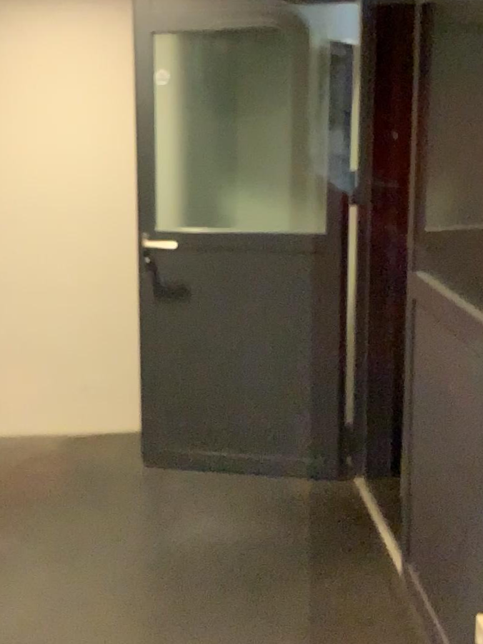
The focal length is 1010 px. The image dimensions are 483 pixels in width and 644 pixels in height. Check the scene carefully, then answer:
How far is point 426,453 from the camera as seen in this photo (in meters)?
3.05

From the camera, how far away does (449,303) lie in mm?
2798

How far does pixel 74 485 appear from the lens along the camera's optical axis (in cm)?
417

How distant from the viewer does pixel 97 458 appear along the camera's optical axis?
4.50 m

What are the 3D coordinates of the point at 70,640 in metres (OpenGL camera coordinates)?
(-0.51, -0.94, -3.01)

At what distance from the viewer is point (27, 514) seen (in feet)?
12.7

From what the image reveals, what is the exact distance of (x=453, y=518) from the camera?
2.70m

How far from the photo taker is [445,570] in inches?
110

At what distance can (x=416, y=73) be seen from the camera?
305 centimetres

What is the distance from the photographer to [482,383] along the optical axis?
244 cm

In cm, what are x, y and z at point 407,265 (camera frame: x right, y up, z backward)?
(53, 18, -326)
